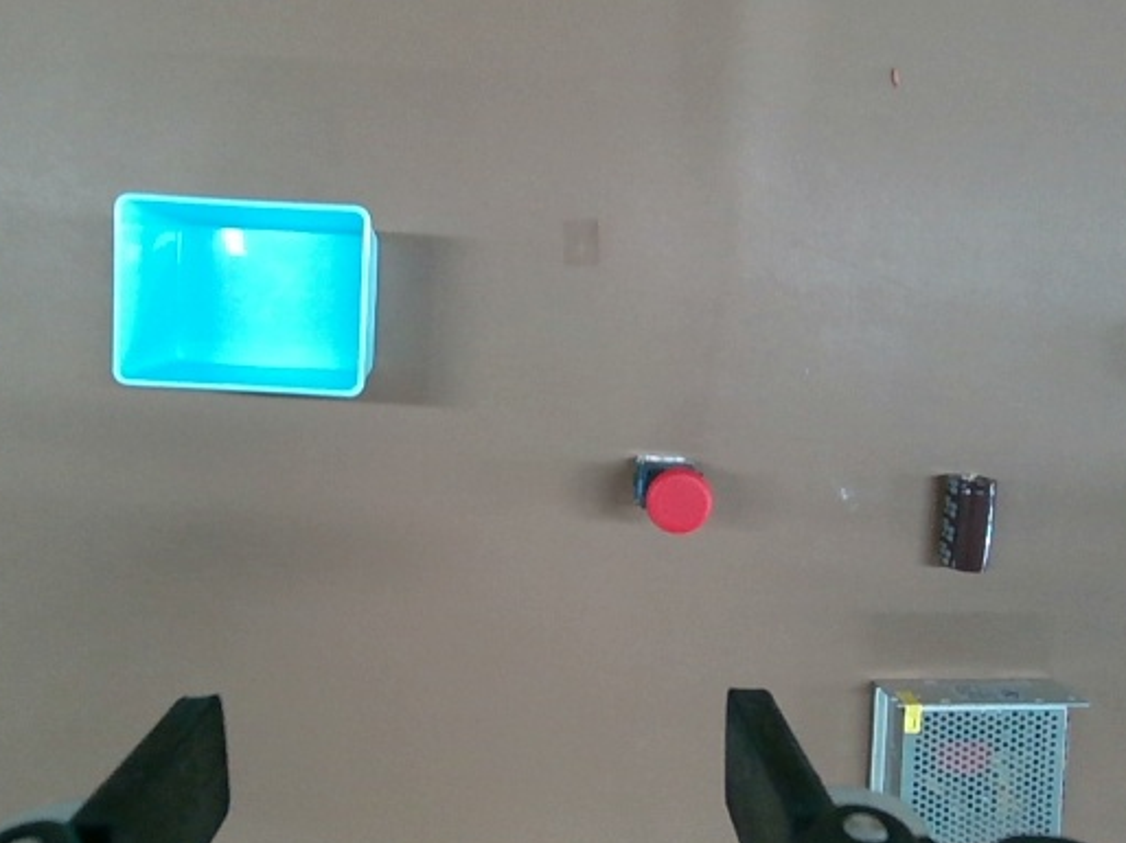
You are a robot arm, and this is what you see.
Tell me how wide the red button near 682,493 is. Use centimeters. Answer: 3.8 cm
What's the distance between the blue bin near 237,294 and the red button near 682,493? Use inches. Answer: 12.2 in
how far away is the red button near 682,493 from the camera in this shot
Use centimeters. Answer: 48.9 cm
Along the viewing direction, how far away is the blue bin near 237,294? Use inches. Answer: 21.7 in
